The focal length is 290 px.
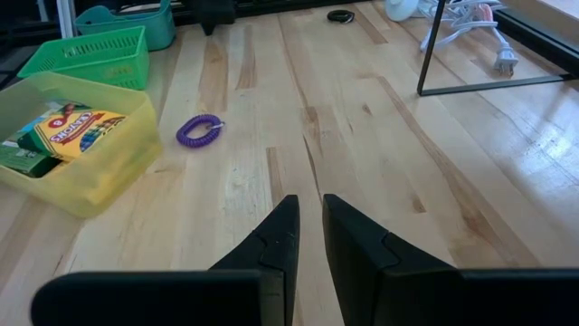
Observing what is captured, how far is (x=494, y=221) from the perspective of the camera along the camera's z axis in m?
0.243

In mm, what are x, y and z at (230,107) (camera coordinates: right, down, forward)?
(-75, -72, 387)

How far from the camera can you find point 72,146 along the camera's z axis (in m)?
0.296

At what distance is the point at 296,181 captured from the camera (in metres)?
0.290

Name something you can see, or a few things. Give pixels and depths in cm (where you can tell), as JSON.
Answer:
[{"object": "yellow basket", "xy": [108, 167], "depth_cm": 27.5}, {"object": "green basket", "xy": [86, 52], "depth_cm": 45.9}, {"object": "teal basket", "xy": [136, 18], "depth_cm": 52.1}, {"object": "crayon box", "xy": [78, 127], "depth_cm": 31.5}, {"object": "purple coiled band", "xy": [198, 129]}]

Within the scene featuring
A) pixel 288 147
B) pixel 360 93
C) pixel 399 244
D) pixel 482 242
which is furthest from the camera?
pixel 360 93

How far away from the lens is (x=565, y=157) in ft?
0.934

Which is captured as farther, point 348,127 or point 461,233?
point 348,127

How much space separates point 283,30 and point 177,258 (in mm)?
452

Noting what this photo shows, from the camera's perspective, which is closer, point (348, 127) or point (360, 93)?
point (348, 127)

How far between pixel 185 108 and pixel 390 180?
276mm

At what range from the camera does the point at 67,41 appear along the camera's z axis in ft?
1.464

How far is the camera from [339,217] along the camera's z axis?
0.085 meters

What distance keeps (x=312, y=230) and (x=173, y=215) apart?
0.129 m

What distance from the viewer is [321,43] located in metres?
0.497

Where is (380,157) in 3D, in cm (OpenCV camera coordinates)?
(9.6, -0.6, 30.4)

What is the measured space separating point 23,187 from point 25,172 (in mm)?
21

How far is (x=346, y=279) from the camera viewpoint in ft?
0.261
